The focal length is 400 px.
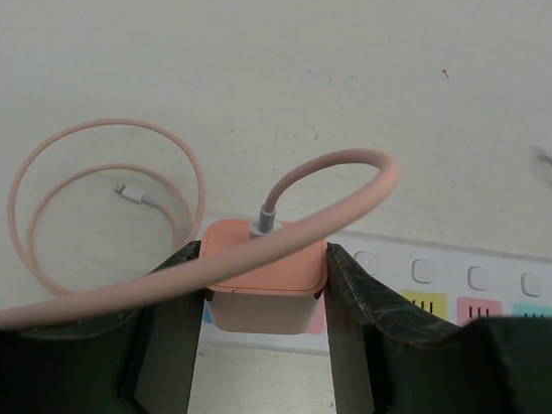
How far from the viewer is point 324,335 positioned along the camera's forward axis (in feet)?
0.820

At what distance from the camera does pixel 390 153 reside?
326 mm

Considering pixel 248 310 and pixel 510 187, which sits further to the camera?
pixel 510 187

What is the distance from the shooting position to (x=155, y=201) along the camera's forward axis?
28.7cm

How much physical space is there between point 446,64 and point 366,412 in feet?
1.179

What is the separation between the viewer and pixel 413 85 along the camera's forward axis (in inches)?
13.71

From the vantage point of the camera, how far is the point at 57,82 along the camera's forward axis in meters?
0.300

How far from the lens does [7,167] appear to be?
0.908 ft

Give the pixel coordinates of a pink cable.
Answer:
(368, 159)

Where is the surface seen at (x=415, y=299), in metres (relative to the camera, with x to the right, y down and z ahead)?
(0.094, 0.062, 0.264)

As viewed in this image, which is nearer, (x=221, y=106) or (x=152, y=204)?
(x=152, y=204)

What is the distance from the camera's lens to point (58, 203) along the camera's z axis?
27.6 centimetres

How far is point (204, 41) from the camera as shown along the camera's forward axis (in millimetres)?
329

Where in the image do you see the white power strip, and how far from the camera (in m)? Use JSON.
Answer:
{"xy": [468, 286], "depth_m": 0.272}

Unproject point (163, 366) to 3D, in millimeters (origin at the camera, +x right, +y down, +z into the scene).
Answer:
(-27, 38, 93)

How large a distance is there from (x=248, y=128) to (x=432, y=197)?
16.0 cm

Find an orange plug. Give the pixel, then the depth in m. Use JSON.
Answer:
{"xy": [264, 276], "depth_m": 0.130}

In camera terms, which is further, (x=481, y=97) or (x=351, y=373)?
(x=481, y=97)

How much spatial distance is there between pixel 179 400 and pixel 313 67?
293mm

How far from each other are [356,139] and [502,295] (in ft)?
0.520
